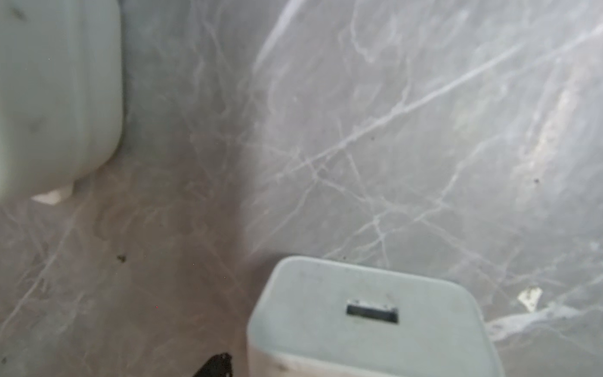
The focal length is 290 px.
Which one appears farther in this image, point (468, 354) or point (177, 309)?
point (177, 309)

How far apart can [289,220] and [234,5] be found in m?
0.048

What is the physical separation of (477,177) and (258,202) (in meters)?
0.056

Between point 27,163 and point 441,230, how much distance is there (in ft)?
0.296

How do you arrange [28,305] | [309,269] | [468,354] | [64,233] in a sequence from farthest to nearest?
[28,305], [64,233], [309,269], [468,354]

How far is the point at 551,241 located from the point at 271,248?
0.075 metres

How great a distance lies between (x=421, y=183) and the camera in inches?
2.69

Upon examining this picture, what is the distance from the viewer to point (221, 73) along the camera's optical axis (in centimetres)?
7.2

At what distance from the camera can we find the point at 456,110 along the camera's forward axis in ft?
0.199

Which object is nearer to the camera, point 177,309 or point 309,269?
point 309,269

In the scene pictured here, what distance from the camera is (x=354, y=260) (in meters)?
0.081

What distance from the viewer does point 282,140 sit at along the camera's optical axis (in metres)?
0.074

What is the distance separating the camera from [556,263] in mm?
66

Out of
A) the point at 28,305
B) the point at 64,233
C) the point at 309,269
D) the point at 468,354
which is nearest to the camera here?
the point at 468,354

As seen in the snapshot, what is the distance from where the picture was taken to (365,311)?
6.6 cm

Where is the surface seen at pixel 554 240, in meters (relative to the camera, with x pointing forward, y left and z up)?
(0.064, -0.063, -0.012)

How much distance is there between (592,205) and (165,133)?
0.106 metres

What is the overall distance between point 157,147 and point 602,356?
138 millimetres

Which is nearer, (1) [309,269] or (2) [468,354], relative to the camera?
(2) [468,354]

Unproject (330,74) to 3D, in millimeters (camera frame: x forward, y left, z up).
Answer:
(65, -7, 23)

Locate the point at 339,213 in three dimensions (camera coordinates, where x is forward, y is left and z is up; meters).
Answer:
(0.077, -0.010, -0.006)

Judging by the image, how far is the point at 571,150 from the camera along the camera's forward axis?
0.057 metres

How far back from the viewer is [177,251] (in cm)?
9.6
